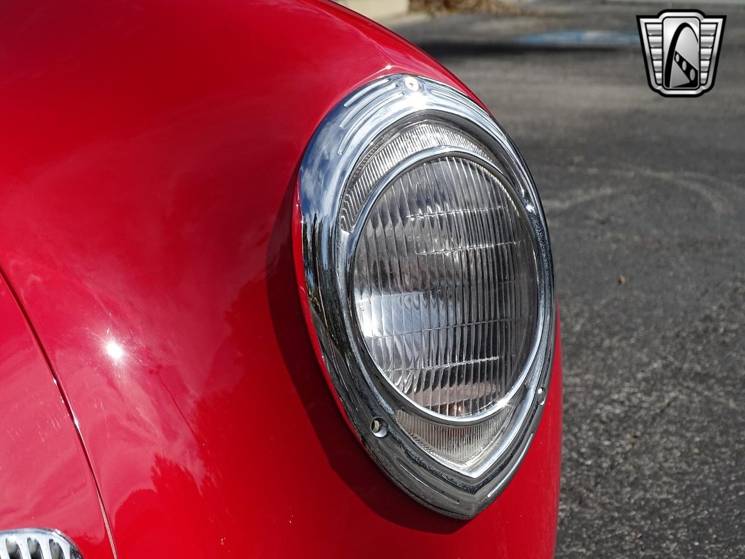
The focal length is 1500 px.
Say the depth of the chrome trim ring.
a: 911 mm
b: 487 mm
a: 911 mm
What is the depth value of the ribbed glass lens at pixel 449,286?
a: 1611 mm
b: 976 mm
b: 976 mm
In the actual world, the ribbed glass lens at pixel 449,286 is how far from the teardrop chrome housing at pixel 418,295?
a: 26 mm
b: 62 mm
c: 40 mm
a: 26 mm
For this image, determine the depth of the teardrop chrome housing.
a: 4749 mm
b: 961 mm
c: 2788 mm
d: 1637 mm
b: 961 mm
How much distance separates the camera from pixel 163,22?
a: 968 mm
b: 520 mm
a: 968 mm
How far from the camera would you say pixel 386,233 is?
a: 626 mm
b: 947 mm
b: 947 mm
